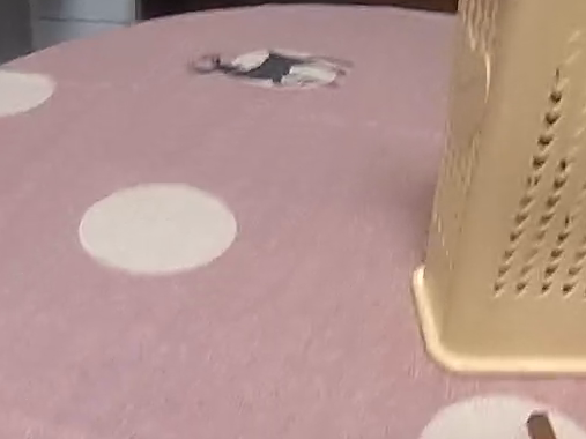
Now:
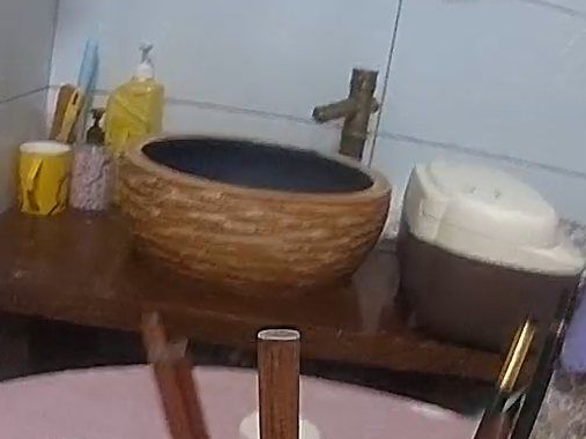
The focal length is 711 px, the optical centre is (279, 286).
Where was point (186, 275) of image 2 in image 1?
out of view
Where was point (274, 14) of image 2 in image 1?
out of view
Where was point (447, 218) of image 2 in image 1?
out of view
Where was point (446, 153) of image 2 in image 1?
out of view
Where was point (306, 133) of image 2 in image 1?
out of view
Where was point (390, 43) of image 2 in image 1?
out of view
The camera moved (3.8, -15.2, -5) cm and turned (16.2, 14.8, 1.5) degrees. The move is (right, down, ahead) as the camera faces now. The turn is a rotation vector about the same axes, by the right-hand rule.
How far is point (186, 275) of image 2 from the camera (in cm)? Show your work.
Match in image 1: out of view, so can't triangulate
Depth ≈ 91.2 cm
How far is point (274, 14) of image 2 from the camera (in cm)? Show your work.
Match in image 1: out of view, so can't triangulate
Depth ≈ 115.8 cm
